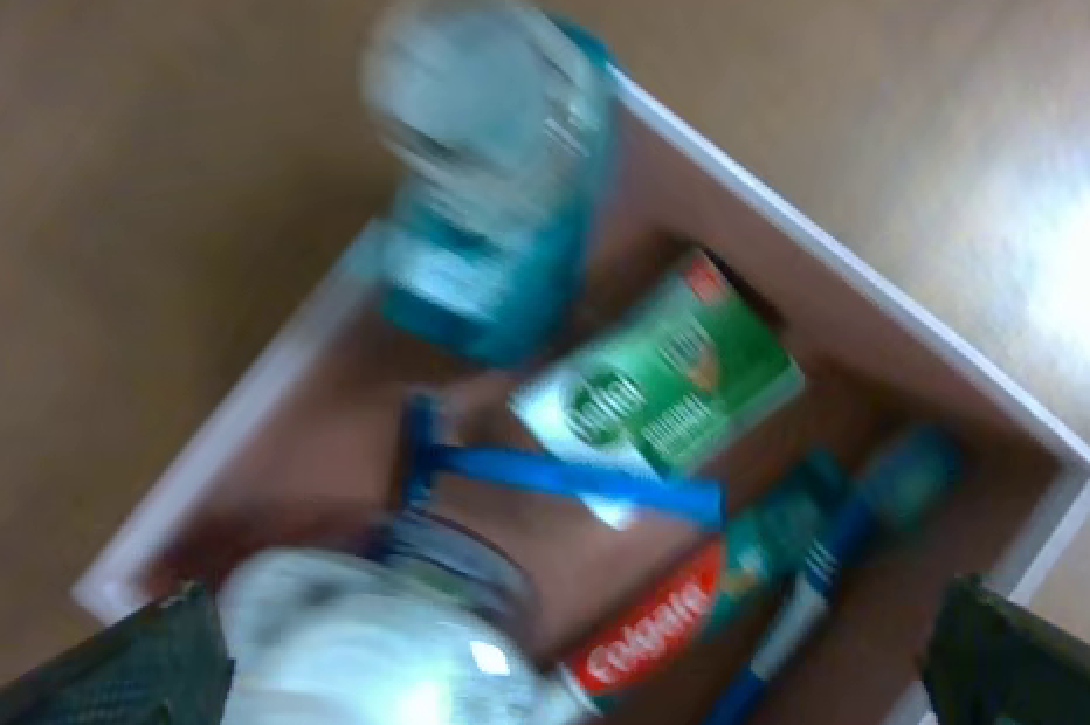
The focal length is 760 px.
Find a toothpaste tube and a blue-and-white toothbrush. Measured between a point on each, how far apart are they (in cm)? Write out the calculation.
Toothpaste tube: pixel (754, 553), depth ≈ 27.2 cm
Blue-and-white toothbrush: pixel (911, 473), depth ≈ 27.0 cm
Difference across the image ≈ 6.3 cm
Depth difference = 27.2 - 27.0 = 0.2 cm
Total distance = sqrt(difference across the image^2 + depth difference^2) = sqrt(6.3^2 + 0.2^2) = 6.3 cm
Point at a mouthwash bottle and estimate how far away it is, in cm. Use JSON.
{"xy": [490, 76], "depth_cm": 11.4}
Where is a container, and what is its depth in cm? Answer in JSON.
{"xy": [1030, 489], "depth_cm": 21.9}
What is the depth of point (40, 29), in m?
0.29
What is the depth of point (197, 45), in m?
0.29
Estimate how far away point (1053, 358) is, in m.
0.30
